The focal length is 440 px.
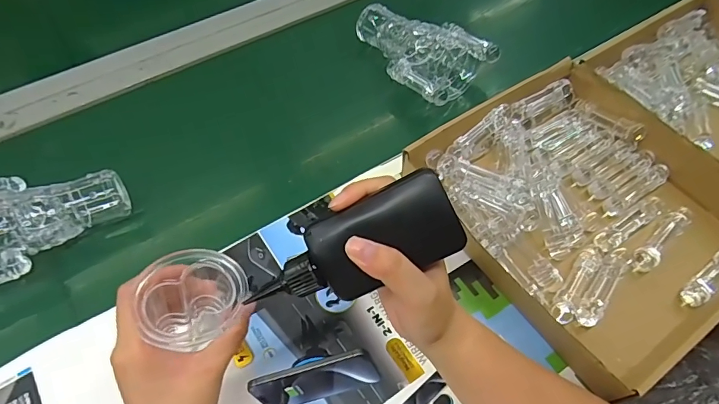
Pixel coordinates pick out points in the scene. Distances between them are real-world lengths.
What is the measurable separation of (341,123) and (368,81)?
8.0cm

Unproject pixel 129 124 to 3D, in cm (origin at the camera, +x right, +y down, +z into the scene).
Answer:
(-32.8, -10.9, 63.8)

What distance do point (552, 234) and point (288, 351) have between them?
29.1cm

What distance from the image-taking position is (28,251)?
1.454 ft

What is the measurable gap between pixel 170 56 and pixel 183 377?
20.12 inches

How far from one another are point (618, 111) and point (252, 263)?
0.465 metres

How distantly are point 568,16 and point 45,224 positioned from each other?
1.177m

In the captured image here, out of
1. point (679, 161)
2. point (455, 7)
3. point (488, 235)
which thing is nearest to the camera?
point (488, 235)

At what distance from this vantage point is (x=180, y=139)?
2.208 feet

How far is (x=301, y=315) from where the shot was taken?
425 mm

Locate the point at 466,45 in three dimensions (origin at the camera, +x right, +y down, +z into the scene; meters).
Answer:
(0.144, -0.209, 0.589)

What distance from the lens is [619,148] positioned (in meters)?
0.519

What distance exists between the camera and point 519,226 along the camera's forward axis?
17.16 inches

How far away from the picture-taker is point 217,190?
719 millimetres

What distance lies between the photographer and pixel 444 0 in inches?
46.49

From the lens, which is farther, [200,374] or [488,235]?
[488,235]

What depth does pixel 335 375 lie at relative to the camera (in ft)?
1.294

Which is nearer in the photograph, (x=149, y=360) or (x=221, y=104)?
(x=149, y=360)

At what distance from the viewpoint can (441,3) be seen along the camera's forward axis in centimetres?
118.8

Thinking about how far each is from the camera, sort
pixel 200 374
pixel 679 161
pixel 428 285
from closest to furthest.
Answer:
pixel 428 285
pixel 200 374
pixel 679 161

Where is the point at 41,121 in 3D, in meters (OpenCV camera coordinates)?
(-0.405, -0.101, 0.574)

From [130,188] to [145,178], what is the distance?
0.024 meters

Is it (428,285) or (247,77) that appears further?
(247,77)
